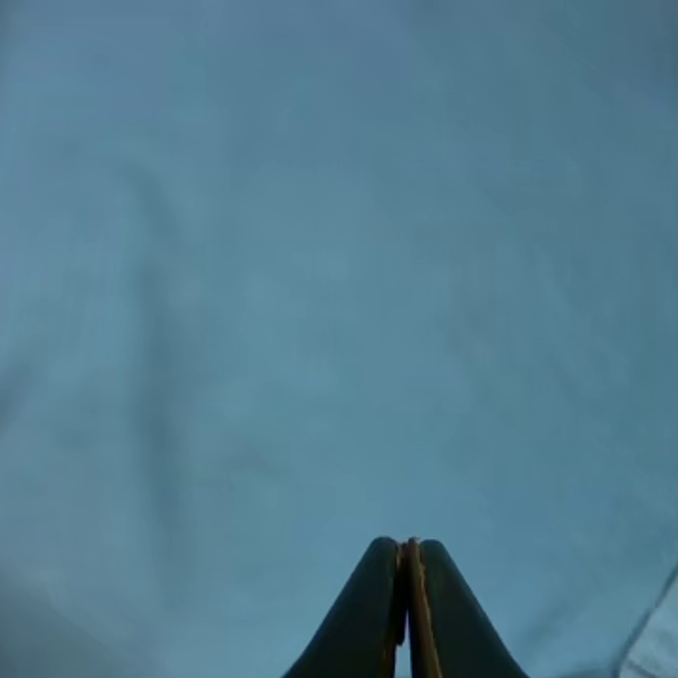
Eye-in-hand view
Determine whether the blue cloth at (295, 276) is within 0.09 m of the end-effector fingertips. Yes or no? No.
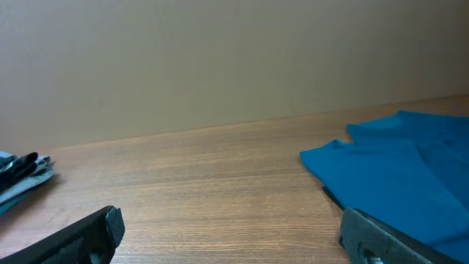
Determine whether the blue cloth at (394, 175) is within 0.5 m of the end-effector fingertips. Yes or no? Yes.
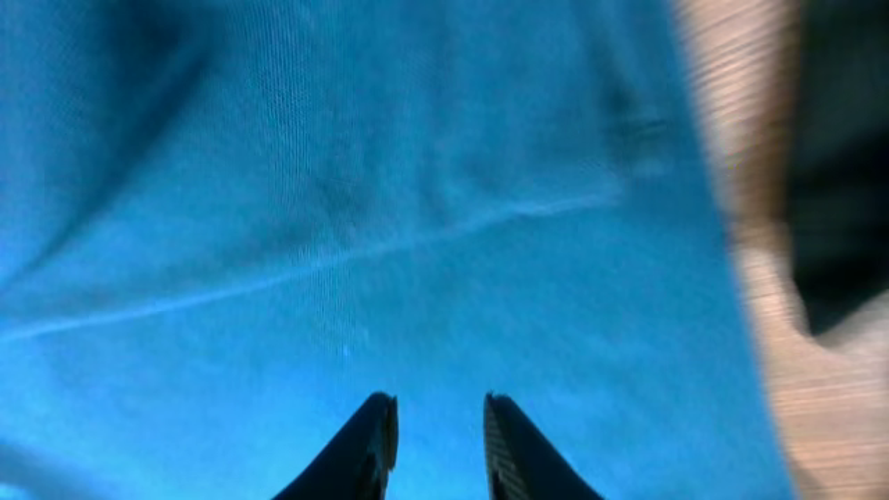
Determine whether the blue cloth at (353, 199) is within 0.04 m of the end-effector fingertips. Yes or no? No.
